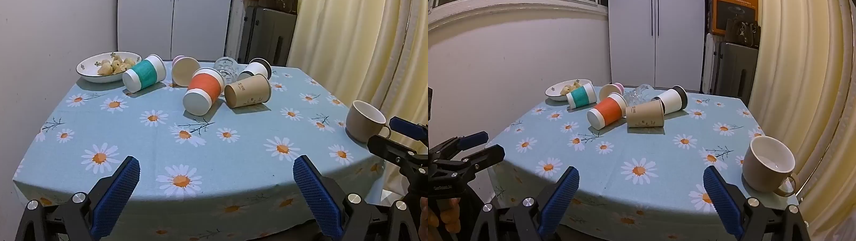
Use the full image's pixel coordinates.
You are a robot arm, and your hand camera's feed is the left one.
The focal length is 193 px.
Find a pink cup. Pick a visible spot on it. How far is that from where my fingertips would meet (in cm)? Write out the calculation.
Where the fingertips would meet: at (217, 155), depth ≈ 13.1 cm
Pink cup: at (185, 71), depth ≈ 46.9 cm
Ahead = object depth - fingertip depth = 46.9 - 13.1 = 33.8 cm
Right of the fingertips ≈ -8.0 cm
Down from the fingertips ≈ -11.8 cm
Distance = √(ahead² + right² + down²) = √(33.8² + (-8.0)² + (-11.8)²) = 36.7 cm
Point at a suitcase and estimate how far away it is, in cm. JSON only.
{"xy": [271, 36], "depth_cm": 128.9}
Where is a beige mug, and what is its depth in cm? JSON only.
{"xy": [365, 121], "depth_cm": 32.6}
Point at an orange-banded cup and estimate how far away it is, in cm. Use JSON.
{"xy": [203, 91], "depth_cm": 36.1}
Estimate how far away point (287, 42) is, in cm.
132.9
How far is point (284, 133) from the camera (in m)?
0.37
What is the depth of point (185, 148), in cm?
30.1
